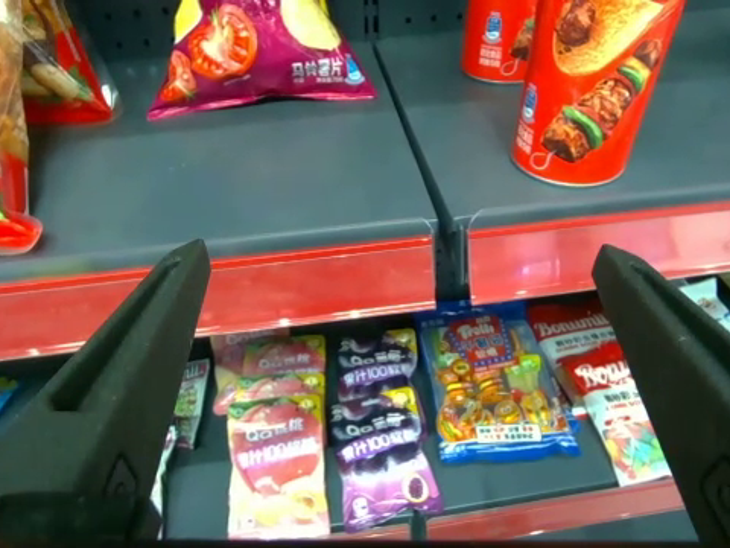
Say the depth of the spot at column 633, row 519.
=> 596mm
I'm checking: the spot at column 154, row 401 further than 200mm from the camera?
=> No
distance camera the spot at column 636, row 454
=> 574mm
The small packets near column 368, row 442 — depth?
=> 598mm
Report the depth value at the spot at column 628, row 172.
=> 279mm
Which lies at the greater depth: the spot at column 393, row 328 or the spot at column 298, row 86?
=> The spot at column 393, row 328
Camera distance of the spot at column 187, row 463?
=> 606mm
